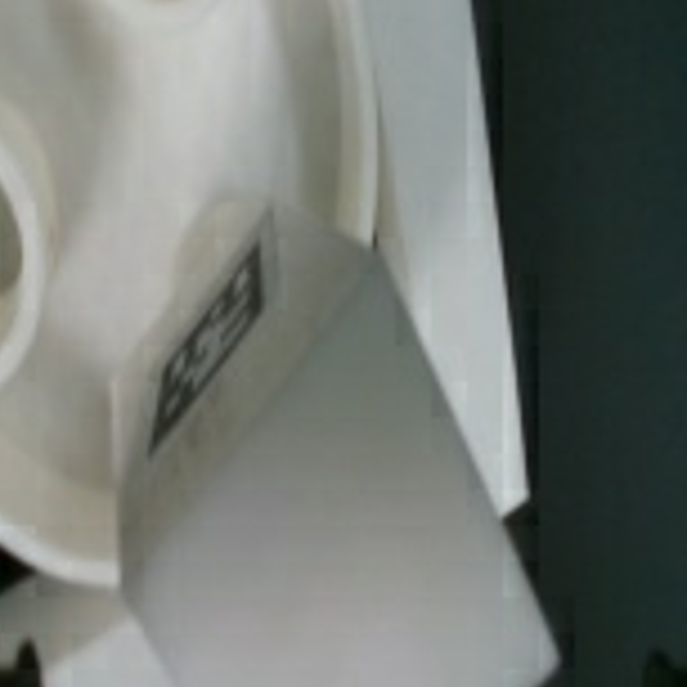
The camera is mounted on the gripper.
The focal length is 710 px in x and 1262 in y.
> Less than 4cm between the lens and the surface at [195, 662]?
Nope
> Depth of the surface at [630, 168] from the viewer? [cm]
19.4cm
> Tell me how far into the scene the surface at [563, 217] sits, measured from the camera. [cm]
19.2cm
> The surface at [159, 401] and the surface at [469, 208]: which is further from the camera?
The surface at [469, 208]
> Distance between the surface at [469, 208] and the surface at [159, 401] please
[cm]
7.5cm
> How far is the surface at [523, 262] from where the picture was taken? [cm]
19.2cm
